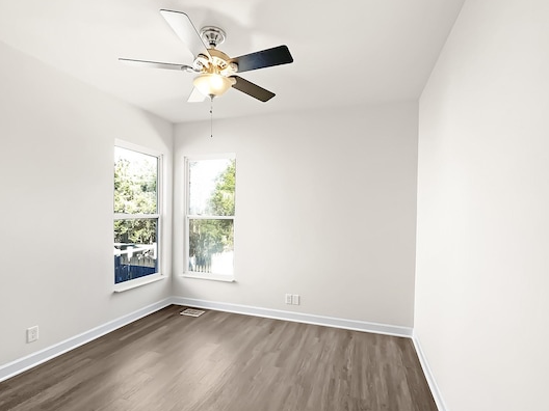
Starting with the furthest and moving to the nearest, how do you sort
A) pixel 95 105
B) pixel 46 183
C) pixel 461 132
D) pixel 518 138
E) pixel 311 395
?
pixel 95 105
pixel 46 183
pixel 311 395
pixel 461 132
pixel 518 138

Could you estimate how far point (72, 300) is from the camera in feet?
9.54

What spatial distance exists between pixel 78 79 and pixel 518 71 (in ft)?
11.4

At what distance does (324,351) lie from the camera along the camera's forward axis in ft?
9.69

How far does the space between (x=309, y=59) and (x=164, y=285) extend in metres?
3.51

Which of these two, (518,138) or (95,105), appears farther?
(95,105)

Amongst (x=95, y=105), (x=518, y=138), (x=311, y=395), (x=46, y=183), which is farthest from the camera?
(x=95, y=105)

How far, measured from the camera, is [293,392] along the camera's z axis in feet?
7.39

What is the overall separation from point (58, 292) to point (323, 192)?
9.80 feet

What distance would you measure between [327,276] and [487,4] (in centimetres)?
288

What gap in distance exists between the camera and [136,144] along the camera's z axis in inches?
147

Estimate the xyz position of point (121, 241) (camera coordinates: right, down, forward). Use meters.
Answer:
(-1.87, 0.44, 3.59)

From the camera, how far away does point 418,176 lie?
3277 mm

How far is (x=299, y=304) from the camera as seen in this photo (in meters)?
3.75

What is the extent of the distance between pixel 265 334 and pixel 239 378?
36.0 inches

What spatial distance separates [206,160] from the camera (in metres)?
4.35

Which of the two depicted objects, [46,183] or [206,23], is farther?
[46,183]

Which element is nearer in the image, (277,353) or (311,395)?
(311,395)

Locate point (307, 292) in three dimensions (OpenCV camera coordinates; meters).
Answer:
(0.42, 1.11, 3.72)

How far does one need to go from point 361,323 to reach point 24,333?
11.0ft

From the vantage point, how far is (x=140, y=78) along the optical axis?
2937 millimetres

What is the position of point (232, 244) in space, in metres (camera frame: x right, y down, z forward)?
(-0.60, 0.56, 4.17)

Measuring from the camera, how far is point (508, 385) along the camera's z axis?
112 cm
